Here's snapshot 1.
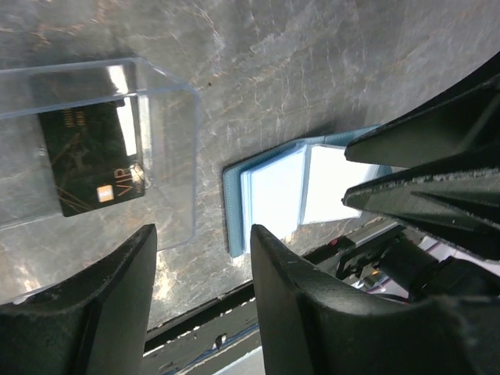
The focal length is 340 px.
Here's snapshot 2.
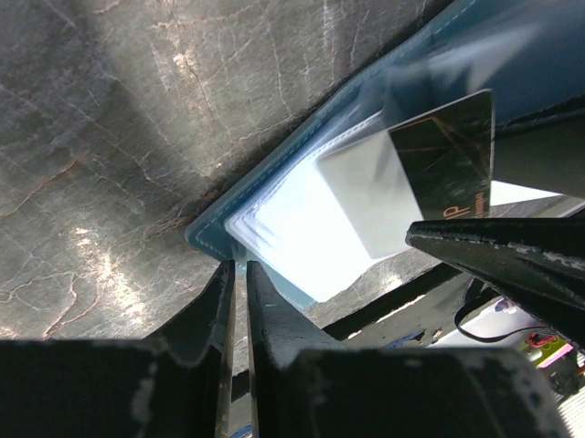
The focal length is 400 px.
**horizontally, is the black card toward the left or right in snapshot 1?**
left

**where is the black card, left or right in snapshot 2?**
right

